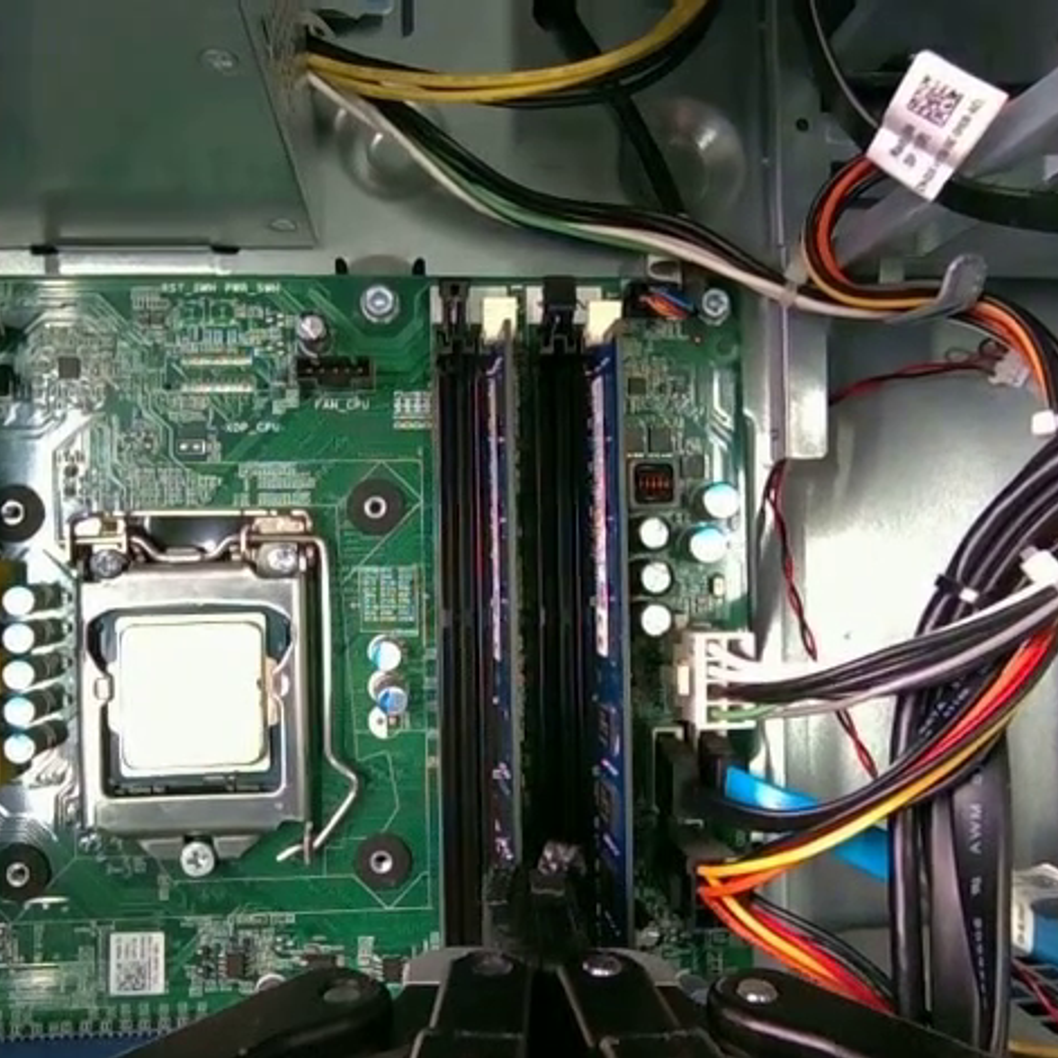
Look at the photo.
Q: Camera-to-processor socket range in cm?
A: 18.2 cm
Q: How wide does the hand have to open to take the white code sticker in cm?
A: 1.3 cm
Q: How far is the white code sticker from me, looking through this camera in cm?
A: 12.3 cm
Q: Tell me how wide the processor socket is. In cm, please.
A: 3.1 cm
